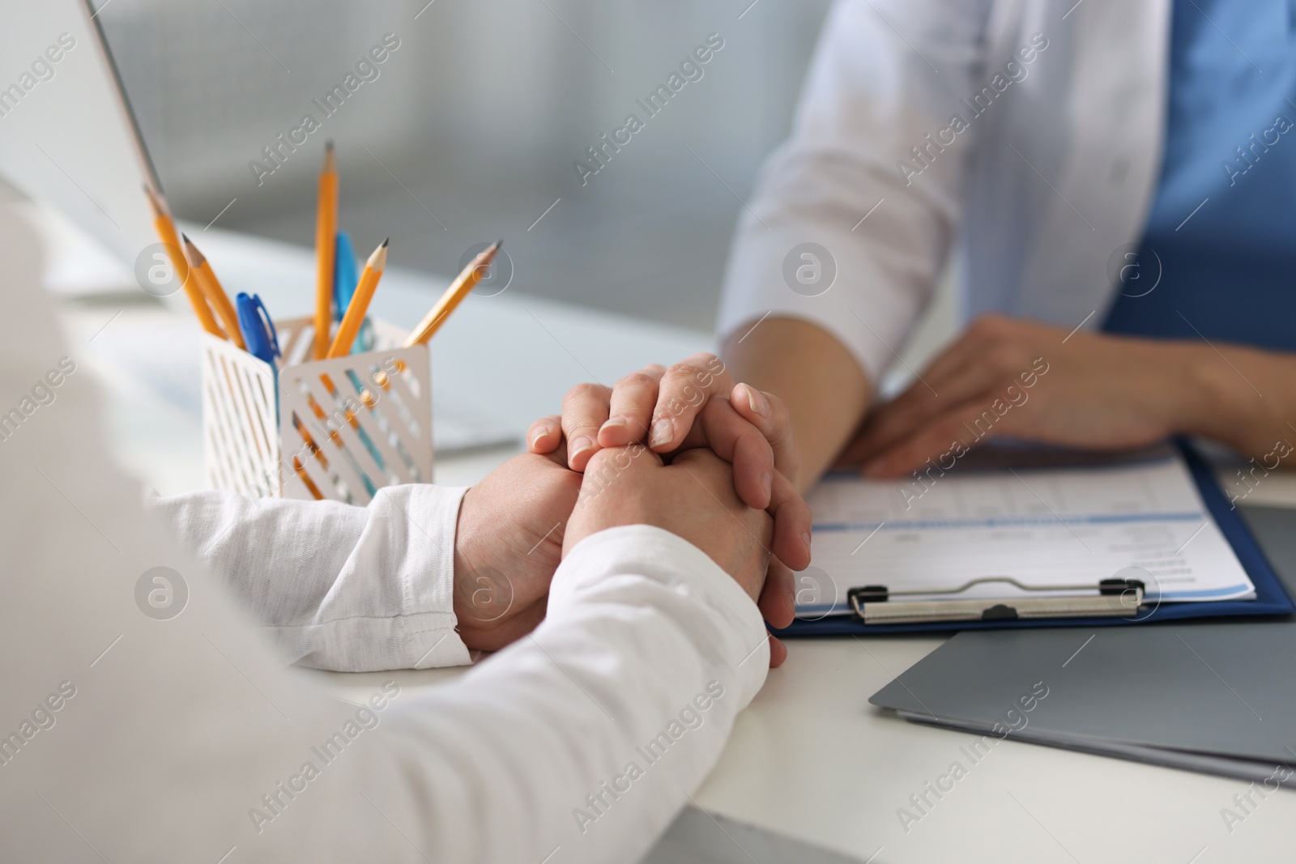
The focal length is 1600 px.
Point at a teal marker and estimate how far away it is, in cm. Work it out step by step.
Pixel: (347, 289)
Opposite edges: (337, 232), (360, 352)
Apparent span = √((360 − 337)² + (352 − 232)²) = 122 px
Actual span ≈ 6.1 cm
Distance from the camera = focal length × actual span ÷ apparent span = 1600 × 6.1 ÷ 122 = 80.0 cm
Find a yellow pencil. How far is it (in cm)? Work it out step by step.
Pixel: (326, 250)
Opposite edges: (321, 359), (330, 142)
Apparent span = √((330 − 321)² + (359 − 142)²) = 217 px
Actual span ≈ 10.5 cm
Distance from the camera = focal length × actual span ÷ apparent span = 1600 × 10.5 ÷ 217 = 77.4 cm
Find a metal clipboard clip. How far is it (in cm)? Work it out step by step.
Pixel: (997, 608)
Opposite edges: (852, 608), (1142, 597)
Apparent span = √((1142 − 852)² + (608 − 597)²) = 290 px
Actual span ≈ 12.7 cm
Distance from the camera = focal length × actual span ÷ apparent span = 1600 × 12.7 ÷ 290 = 70.1 cm
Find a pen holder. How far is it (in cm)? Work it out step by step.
Pixel: (317, 417)
Opposite edges: (202, 417), (431, 417)
Apparent span = 431 − 202 = 229 px
Actual span ≈ 10.5 cm
Distance from the camera = focal length × actual span ÷ apparent span = 1600 × 10.5 ÷ 229 = 73.4 cm
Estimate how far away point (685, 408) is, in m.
0.709
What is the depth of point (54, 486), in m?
0.484
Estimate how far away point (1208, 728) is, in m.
0.615
